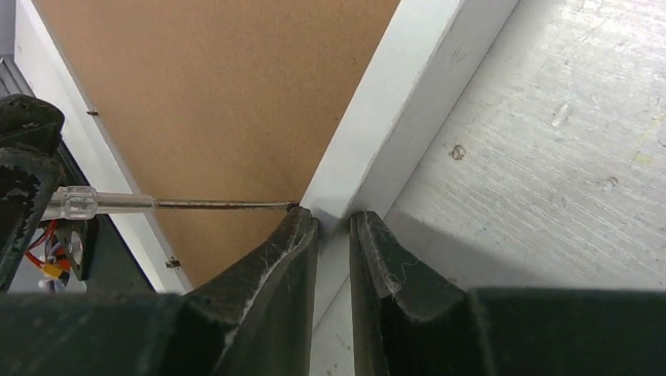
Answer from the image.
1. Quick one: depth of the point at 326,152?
around 14.4 centimetres
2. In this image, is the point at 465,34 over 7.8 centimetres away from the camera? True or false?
true
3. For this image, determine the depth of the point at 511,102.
around 12.4 centimetres
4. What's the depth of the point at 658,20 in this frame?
around 9.8 centimetres
